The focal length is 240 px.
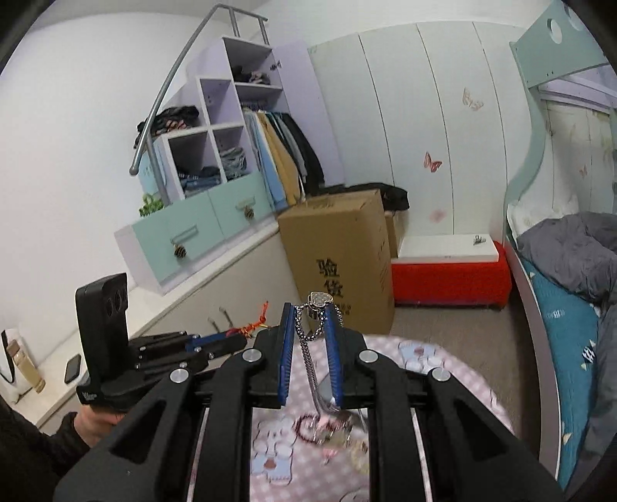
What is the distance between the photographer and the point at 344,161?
153.0 cm

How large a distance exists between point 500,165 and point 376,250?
1.011m

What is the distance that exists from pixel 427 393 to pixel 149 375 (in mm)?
182

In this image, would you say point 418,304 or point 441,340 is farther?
point 418,304

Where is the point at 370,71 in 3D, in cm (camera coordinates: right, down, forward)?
(39.5, -112.9, 114.0)

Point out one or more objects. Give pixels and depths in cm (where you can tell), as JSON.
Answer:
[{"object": "silver chain necklace", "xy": [308, 362]}, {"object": "dark red bead bracelet", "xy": [309, 428]}, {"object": "heart pendant", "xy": [319, 297], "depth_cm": 13.8}]

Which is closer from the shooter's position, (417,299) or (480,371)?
(480,371)

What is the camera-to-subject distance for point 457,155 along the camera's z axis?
1154 millimetres

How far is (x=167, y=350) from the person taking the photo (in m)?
0.195

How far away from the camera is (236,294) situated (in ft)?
3.111

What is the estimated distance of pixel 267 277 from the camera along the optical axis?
1.102 metres

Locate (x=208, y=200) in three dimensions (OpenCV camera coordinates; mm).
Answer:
(-419, -217, 935)

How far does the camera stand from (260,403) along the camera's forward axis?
2.51 inches

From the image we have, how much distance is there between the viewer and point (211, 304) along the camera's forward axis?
2.747ft

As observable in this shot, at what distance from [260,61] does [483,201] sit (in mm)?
1813

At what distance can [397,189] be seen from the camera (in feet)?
4.190

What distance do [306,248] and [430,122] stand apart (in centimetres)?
106.8
